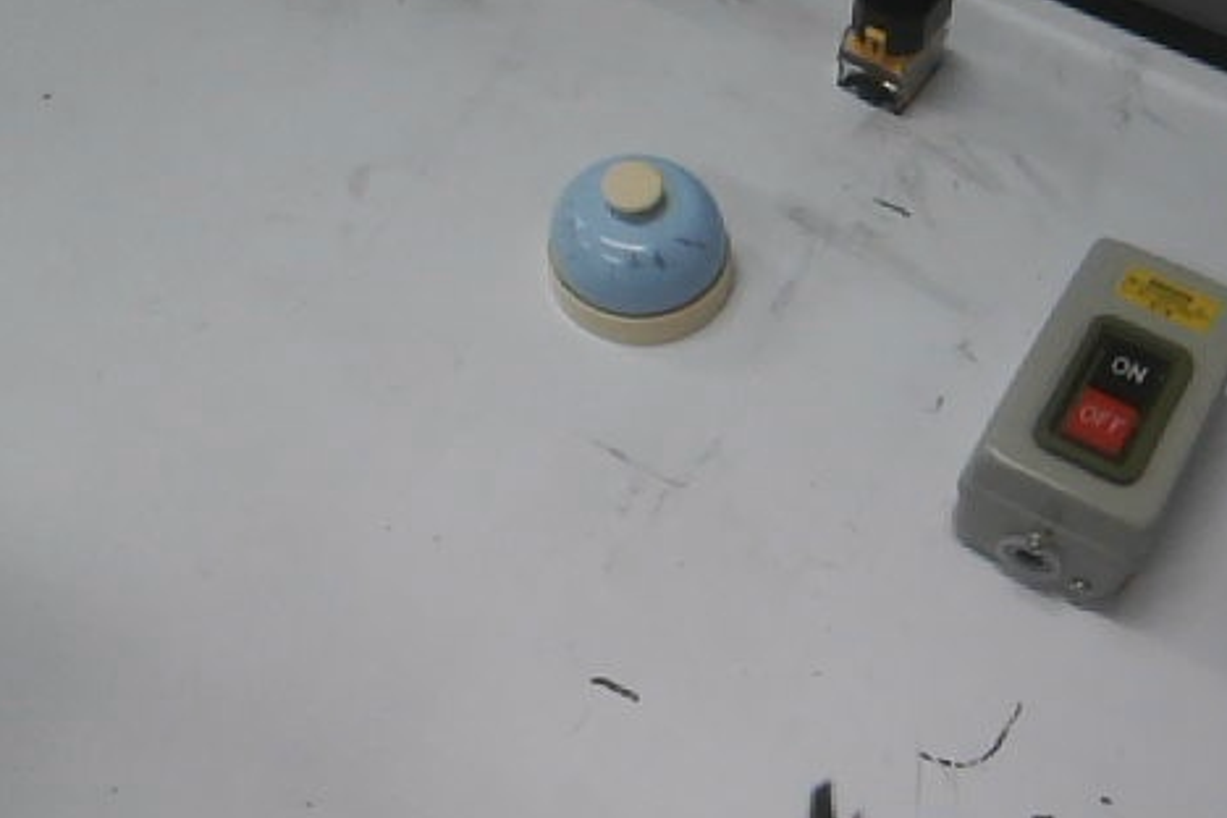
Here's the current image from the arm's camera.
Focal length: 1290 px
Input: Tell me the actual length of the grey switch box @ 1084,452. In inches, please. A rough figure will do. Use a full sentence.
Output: At its longest, the grey switch box @ 1084,452 measures roughly 4 in.
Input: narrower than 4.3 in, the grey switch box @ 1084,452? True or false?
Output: true
